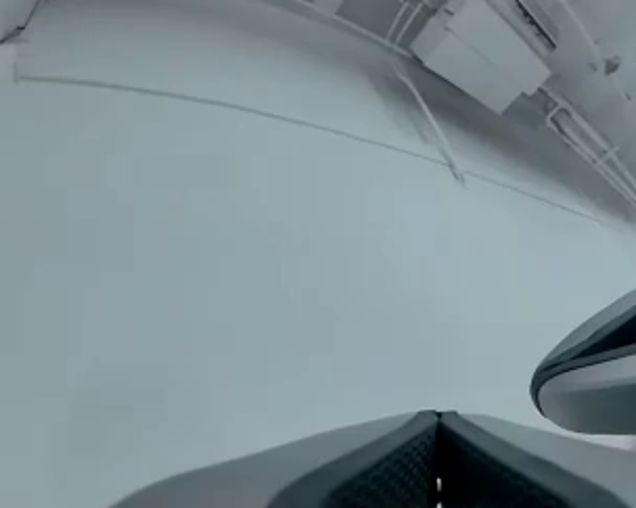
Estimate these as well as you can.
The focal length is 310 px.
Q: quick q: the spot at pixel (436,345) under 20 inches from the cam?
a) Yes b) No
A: b
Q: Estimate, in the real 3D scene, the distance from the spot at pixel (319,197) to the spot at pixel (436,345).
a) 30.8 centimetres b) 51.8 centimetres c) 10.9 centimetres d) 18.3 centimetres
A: b
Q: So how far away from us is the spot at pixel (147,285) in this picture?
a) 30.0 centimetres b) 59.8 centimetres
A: b
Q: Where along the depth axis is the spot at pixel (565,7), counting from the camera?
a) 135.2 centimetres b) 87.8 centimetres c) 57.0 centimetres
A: a
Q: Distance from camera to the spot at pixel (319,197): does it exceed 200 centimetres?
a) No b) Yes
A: a
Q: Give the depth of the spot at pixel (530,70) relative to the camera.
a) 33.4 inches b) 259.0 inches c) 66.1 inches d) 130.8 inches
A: c
